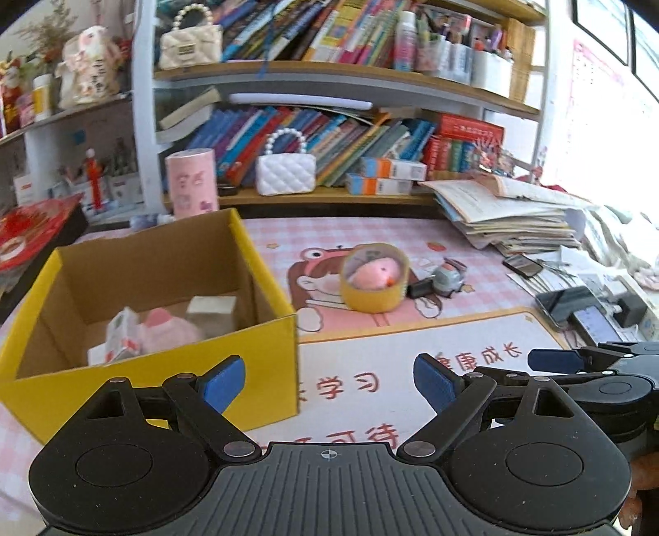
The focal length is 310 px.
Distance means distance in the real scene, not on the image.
Between the point at (x=510, y=87) and the point at (x=173, y=135), the distance is 32 in.
The point at (x=105, y=113) sits 25 in from the camera.
Of the yellow box at (x=157, y=363) and the point at (x=173, y=135), the camera is farther from the point at (x=173, y=135).
Between the point at (x=545, y=264) and the point at (x=199, y=146), the one closer to the camera is the point at (x=545, y=264).
